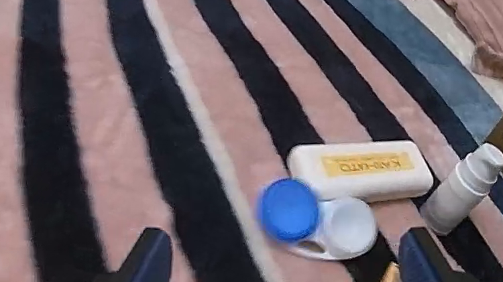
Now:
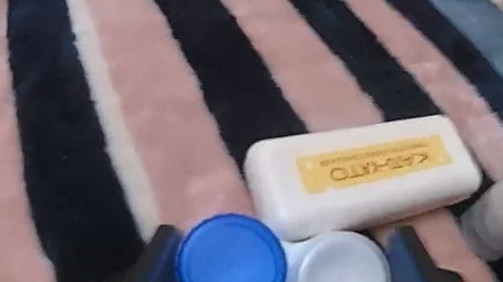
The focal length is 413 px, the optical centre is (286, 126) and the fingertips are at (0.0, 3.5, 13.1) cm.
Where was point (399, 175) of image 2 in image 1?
[381, 172]
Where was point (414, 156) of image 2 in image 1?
[391, 162]
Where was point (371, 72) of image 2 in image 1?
[367, 111]
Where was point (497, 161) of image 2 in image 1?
[446, 171]
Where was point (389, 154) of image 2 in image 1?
[375, 160]
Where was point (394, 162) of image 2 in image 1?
[378, 164]
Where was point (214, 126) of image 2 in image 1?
[268, 135]
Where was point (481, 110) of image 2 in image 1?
[440, 142]
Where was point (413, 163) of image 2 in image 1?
[390, 166]
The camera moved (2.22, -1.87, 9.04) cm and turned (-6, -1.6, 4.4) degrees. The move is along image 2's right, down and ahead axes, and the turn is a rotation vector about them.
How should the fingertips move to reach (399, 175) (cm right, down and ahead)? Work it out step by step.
Same point in image 1: (381, 172)
Lens distortion: small
Corrected for the turn = (381, 172) rotated by (6, 1.6, -4.4) degrees = (394, 121)
Parallax in y = 121 − 175 = -54 px
Pixels from centre = 121 − 126 = -5 px
Depth = (focal length × move down − pixels from centre × move ahead) / parallax = (413 × (-1.87) − (-5) × 9.04) / (-54) = (-772.31 − (-45.2)) / (-54) = -727.11 / (-54) = 13.5 cm
Right of the camera = (x − centre x) × depth / focal length = (399 − 286) × 13.5 / 413 = 3.7 cm
Down from the camera = (y − centre y) × depth / focal length = (175 − 126) × 13.5 / 413 = 1.6 cm
Offset = (right, down, depth) − fingertips = (3.7, 1.6, 13.5) − (0.0, 3.5, 13.1) = (3.7, -1.9, 0.4) cm
Between the fingers? maybe
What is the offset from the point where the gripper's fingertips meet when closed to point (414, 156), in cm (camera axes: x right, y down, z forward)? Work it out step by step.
Same point in image 1: (391, 162)
Lens distortion: small
Corrected for the turn = (391, 162) rotated by (6, 1.6, -4.4) degrees = (404, 110)
Parallax in y = 110 − 156 = -46 px
Pixels from centre = 110 − 126 = -16 px
Depth = (focal length × move down − pixels from centre × move ahead) / parallax = (413 × (-1.87) − (-16) × 9.04) / (-46) = (-772.31 − (-144.64)) / (-46) = -627.67 / (-46) = 13.6 cm
Right of the camera ≈ 4.4 cm
Down from the camera ≈ 1.0 cm
Offset = (right, down, depth) − fingertips = (4.4, 1.0, 13.6) − (0.0, 3.5, 13.1) = (4.4, -2.5, 0.5) cm
Between the fingers? no
